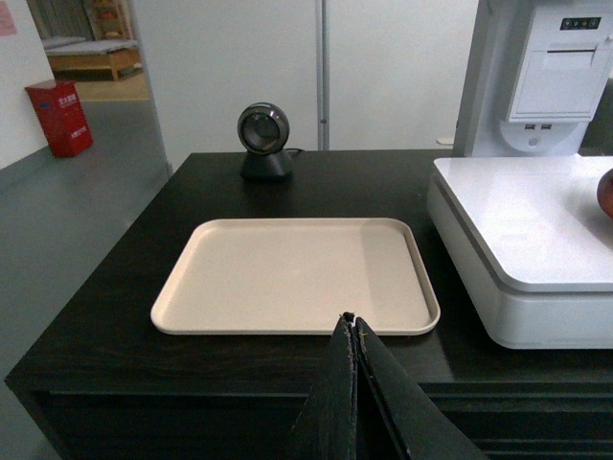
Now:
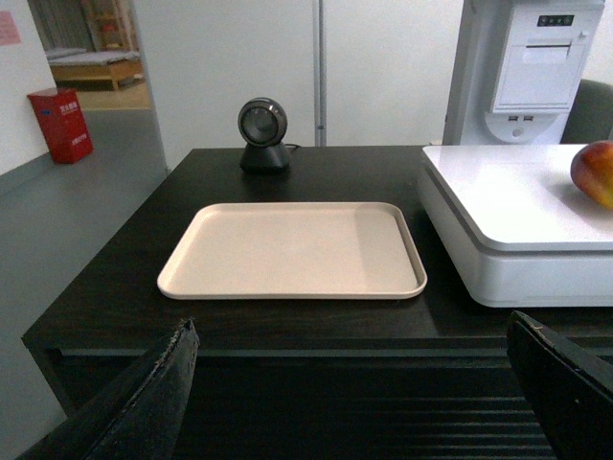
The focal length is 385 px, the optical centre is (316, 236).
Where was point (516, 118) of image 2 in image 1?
[533, 126]
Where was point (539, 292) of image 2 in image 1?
[564, 335]
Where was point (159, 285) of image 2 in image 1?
[152, 317]
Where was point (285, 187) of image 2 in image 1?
[287, 197]
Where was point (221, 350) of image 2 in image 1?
[219, 395]
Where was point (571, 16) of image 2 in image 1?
[597, 19]
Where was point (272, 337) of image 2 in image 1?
[274, 380]
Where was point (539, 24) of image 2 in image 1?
[563, 27]
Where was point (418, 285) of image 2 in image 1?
[430, 318]
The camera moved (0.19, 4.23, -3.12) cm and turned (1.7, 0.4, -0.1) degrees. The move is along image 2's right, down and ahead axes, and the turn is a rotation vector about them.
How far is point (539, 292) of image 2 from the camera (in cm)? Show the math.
Match in image 1: (564, 335)
Lens distortion: small
Without the rotation = (564, 335) rotated by (-1.7, -0.4, 0.1) degrees = (562, 347)
Shift in y = 347 − 292 = 55 px
Pixels from centre = 347 − 236 = 111 px
Depth = (focal length × move down − pixels from centre × move ahead) ÷ shift = (385 × 4.23 − 111 × (-3.12)) ÷ 55 = (1628.55 − (-346.32)) ÷ 55 = 1974.87 ÷ 55 = 35.9 cm
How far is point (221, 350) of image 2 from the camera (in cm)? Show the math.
Match in image 1: (219, 395)
Lens distortion: small
Without the rotation = (219, 395) rotated by (-1.7, -0.4, 0.1) degrees = (215, 409)
Shift in y = 409 − 350 = 59 px
Pixels from centre = 409 − 236 = 173 px
Depth = (focal length × move down − pixels from centre × move ahead) ÷ shift = (385 × 4.23 − 173 × (-3.12)) ÷ 59 = (1628.55 − (-539.76)) ÷ 59 = 2168.31 ÷ 59 = 36.8 cm
